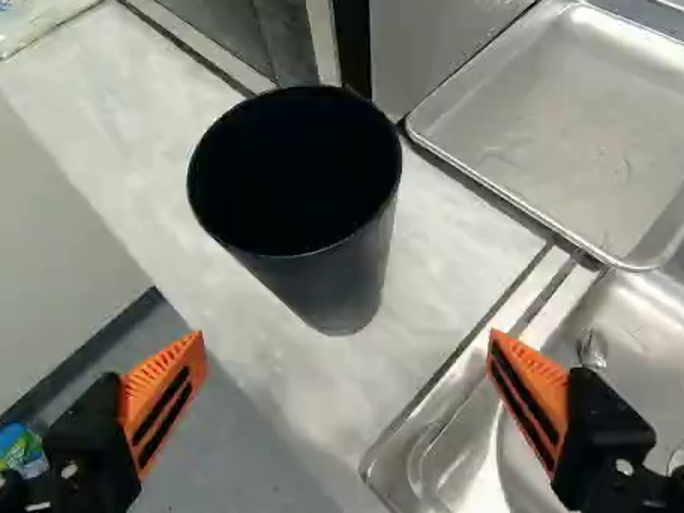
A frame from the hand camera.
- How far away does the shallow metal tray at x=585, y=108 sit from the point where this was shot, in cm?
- Approximately 35.0cm
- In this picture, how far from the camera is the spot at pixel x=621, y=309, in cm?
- Approximately 45.2cm
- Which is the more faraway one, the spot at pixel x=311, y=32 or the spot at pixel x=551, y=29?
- The spot at pixel x=551, y=29
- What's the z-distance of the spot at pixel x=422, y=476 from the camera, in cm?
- Approximately 23.8cm
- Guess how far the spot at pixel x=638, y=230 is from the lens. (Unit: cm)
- Approximately 28.9cm
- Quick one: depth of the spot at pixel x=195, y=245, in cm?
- Approximately 33.0cm
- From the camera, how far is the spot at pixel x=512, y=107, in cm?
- Approximately 35.9cm
